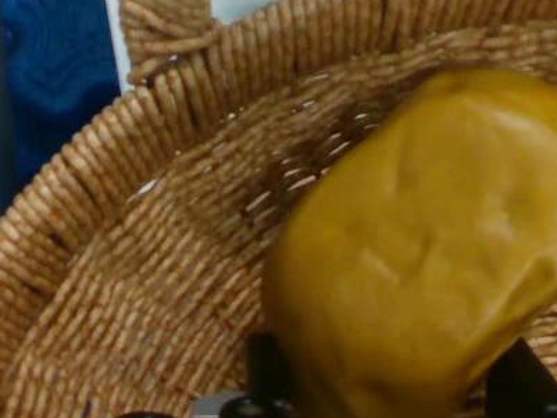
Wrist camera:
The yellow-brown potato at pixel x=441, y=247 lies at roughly 0.16 m from the camera.
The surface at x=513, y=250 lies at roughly 0.15 m from the camera.
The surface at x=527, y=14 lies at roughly 0.19 m from the camera.
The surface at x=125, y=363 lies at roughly 0.21 m from the camera.
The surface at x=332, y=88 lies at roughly 0.20 m from the camera.
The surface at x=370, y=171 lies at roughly 0.17 m from the camera.
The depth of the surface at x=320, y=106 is 0.20 m.
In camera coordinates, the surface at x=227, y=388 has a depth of 0.23 m.
